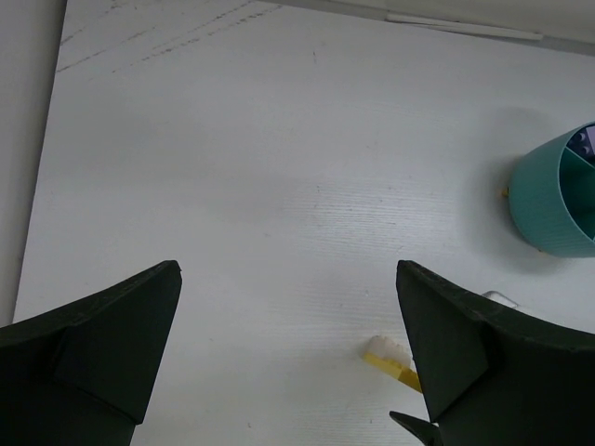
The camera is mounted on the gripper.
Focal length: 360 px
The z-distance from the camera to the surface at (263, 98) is 44 centimeters.
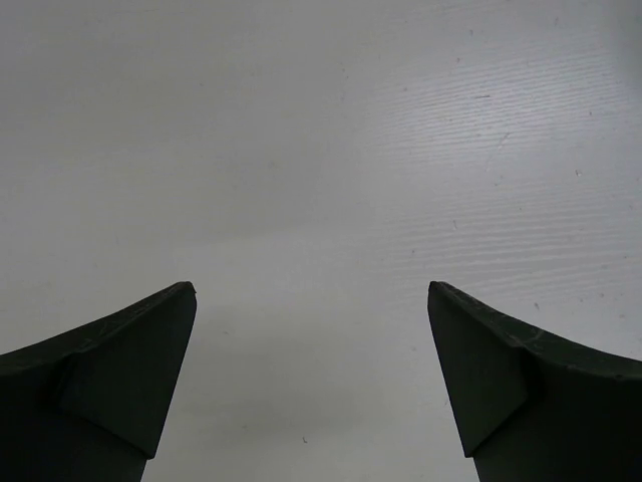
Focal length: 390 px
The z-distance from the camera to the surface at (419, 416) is 28 centimeters.
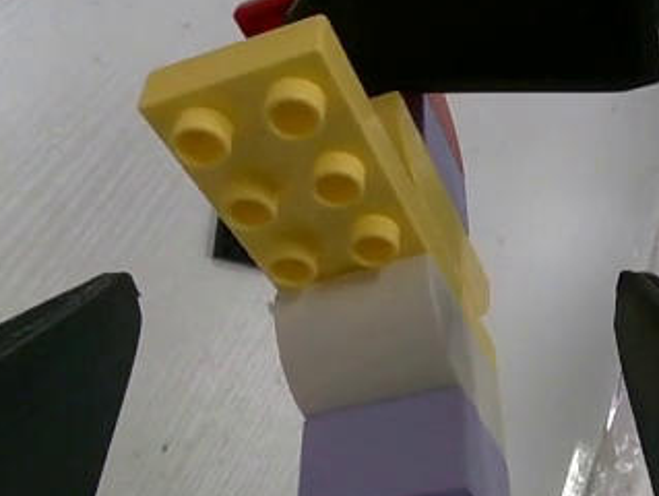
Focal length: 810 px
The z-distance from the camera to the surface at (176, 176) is 33 centimeters.
